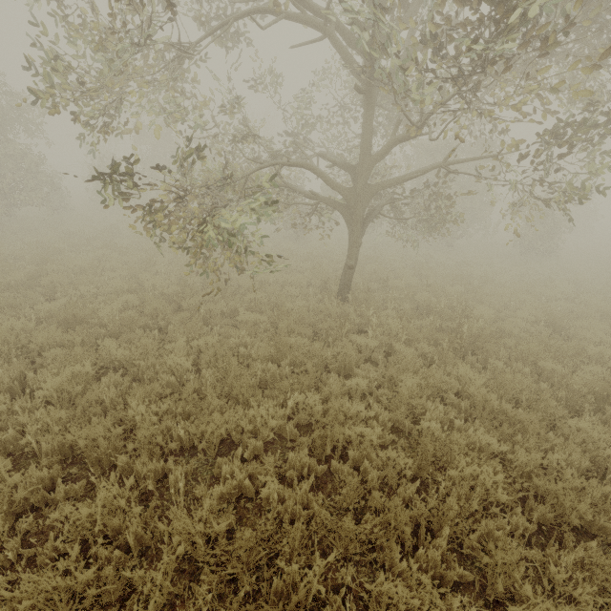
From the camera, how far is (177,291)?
8.81m

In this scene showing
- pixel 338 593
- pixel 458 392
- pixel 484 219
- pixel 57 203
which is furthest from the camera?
pixel 57 203

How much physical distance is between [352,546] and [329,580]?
38 cm

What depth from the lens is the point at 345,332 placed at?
7285mm

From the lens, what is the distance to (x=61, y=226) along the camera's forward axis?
14.9 meters

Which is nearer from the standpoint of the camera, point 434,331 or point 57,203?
point 434,331

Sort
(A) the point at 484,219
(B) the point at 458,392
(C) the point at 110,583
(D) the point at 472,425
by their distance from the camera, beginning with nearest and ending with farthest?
(C) the point at 110,583 → (D) the point at 472,425 → (B) the point at 458,392 → (A) the point at 484,219

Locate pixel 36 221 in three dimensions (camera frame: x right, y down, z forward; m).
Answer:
(-14.35, -4.51, 16.31)

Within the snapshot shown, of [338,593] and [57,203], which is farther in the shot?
[57,203]

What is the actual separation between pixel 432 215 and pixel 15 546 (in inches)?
448

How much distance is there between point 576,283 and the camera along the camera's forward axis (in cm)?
1380

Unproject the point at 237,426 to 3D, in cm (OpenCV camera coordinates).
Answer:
(-109, 193, 489)

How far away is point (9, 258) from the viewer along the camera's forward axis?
36.1ft

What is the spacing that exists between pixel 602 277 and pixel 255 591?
19.8m

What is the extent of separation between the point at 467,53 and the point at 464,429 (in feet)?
17.3

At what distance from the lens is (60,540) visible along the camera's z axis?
9.93 feet

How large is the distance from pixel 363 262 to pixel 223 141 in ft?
24.0

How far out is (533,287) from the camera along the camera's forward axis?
11.9 m

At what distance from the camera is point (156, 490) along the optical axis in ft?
12.6

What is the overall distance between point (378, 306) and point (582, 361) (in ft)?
16.5

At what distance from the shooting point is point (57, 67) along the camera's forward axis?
5031 mm

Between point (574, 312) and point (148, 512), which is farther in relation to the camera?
point (574, 312)

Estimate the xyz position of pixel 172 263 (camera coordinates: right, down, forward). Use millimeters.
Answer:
(-5092, -1624, 11680)
